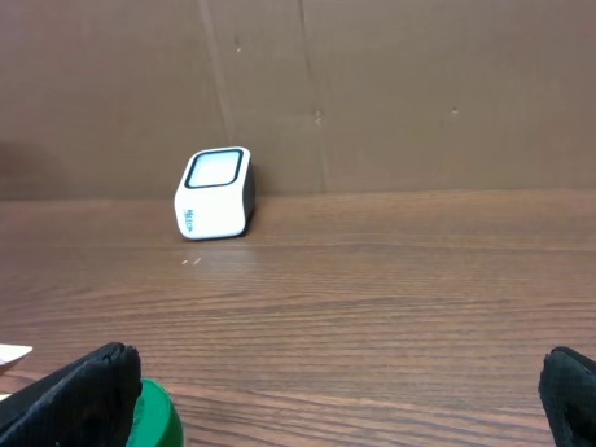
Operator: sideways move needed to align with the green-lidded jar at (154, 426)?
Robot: Should be 0.091 m left.
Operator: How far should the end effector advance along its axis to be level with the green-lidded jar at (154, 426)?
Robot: 0.069 m.
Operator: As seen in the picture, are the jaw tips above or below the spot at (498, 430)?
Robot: The jaw tips appear above the spot at (498, 430) in the picture.
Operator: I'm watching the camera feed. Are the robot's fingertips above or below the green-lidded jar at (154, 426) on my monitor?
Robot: The robot's fingertips appear above the green-lidded jar at (154, 426) in the image.
